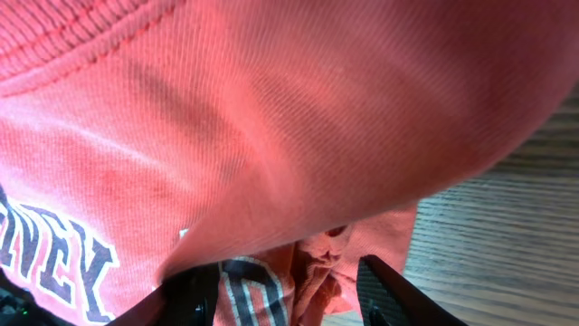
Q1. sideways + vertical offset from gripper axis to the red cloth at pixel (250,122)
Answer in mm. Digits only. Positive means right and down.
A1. (-10, -46)

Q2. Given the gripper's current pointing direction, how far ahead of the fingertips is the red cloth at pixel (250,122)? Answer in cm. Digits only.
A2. 1.0

